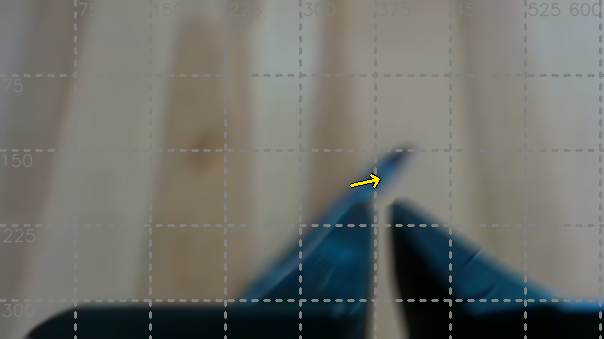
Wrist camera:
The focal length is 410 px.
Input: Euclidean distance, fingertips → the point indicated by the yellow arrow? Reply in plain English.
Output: About 4.5 centimetres straight-line.
